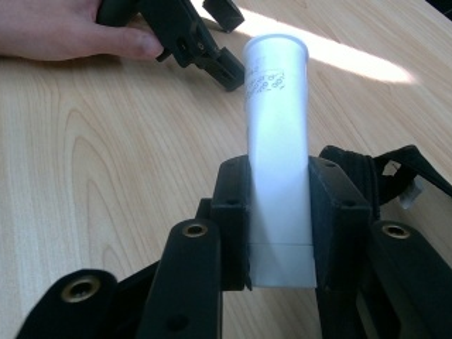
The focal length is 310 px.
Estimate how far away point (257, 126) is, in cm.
11.0
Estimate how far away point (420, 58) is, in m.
0.348
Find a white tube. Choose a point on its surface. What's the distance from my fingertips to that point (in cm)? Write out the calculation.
Where the fingertips would meet: at (270, 187), depth ≈ 11.2 cm
White tube: at (274, 52), depth ≈ 12.3 cm
Ahead = object depth − fingertip depth = 12.3 − 11.2 = 1.1 cm
Right of the fingertips ≈ 0.2 cm
Down from the fingertips ≈ -5.3 cm
Straight-line distance = √(ahead² + right² + down²) = √(1.1² + 0.2² + (-5.3)²) = 5.4 cm
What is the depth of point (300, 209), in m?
0.095
